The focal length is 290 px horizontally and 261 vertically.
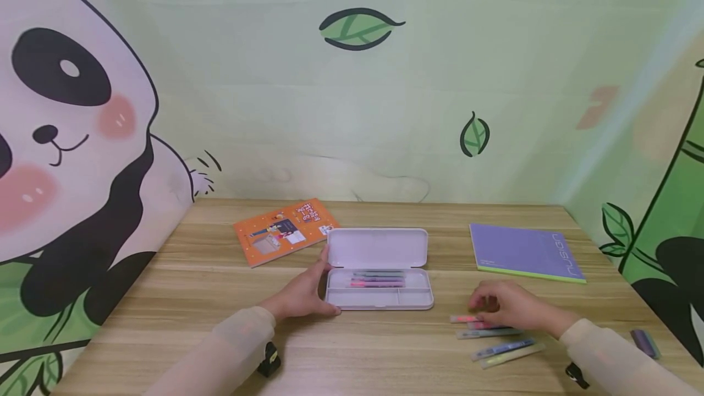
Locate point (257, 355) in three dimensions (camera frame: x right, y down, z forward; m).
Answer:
(-0.137, 0.240, 0.391)

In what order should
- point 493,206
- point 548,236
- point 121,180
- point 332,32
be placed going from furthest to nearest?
point 493,206, point 548,236, point 121,180, point 332,32

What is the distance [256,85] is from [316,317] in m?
0.51

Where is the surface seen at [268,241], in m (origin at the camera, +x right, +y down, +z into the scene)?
(-0.202, 0.110, 0.651)

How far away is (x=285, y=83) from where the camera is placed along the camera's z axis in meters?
0.57

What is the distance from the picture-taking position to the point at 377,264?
590 mm

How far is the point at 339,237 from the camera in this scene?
1.899ft

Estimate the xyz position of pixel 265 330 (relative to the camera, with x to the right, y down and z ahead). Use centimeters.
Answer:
(-12.9, 20.7, 40.2)

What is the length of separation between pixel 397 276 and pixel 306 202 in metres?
0.33

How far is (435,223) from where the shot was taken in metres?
0.72

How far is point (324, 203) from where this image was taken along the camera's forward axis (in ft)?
2.55

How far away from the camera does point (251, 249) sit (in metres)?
0.64

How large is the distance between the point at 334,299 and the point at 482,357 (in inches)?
10.56

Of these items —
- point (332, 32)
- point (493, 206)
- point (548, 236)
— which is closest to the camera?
point (332, 32)

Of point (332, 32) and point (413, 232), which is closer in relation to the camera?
point (332, 32)

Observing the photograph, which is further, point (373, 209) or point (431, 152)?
point (373, 209)

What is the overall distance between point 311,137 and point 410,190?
29.9 centimetres

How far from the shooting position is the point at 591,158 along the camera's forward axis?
65.0 cm

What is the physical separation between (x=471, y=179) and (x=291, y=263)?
1.598 feet

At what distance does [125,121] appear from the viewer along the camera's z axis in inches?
20.66

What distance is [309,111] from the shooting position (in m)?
0.60

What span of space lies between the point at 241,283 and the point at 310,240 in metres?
0.17

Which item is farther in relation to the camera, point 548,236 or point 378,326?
point 548,236
